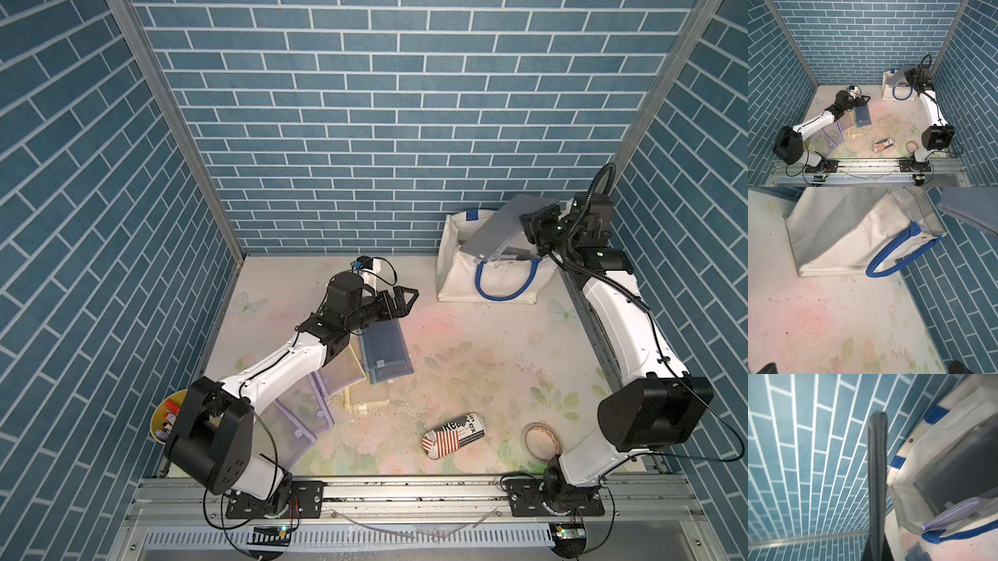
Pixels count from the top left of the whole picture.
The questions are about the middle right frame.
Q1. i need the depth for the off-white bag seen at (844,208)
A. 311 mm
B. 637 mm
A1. A. 311 mm

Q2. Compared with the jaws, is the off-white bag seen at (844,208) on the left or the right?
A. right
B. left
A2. B. left

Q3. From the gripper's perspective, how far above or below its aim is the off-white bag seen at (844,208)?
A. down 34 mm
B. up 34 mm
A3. B. up 34 mm

